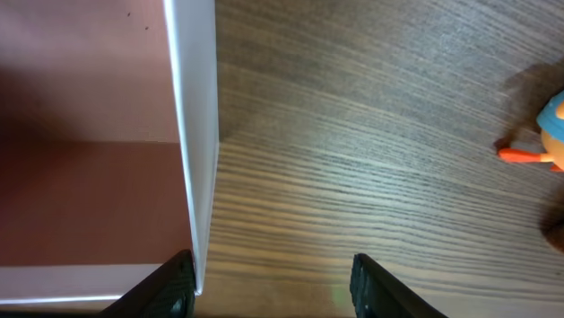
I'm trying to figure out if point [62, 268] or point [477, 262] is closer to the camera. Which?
point [62, 268]
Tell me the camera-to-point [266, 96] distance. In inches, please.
6.2
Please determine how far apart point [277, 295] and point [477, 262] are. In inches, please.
7.8
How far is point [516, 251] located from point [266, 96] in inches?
11.4
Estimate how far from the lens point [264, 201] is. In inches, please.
8.0
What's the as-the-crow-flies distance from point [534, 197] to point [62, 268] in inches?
12.1
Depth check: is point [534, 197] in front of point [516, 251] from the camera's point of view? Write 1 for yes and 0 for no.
1
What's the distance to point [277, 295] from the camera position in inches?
11.1
